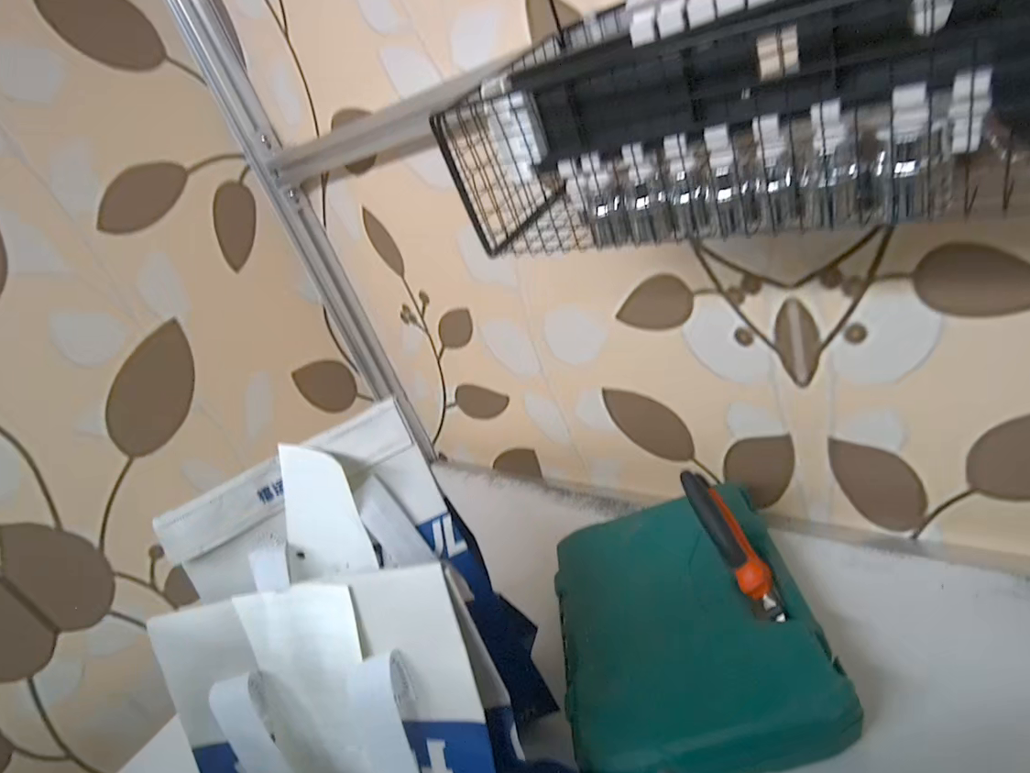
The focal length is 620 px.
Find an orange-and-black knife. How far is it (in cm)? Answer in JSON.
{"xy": [740, 558], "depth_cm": 48.1}
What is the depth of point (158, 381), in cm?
71.3
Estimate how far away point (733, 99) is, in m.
0.281
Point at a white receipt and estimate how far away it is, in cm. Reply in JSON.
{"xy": [325, 532], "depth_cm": 44.2}
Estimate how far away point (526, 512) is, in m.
0.767
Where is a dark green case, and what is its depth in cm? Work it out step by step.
Position in the image: (710, 692)
Edges: (567, 687), (809, 610)
Size in pixels = √((809 - 567)² + (687 - 610)²) = 254 px
True size ≈ 18.9 cm
Distance from the camera = focal length · true size / size in pixels = 620 · 18.9 / 254 = 46.1 cm
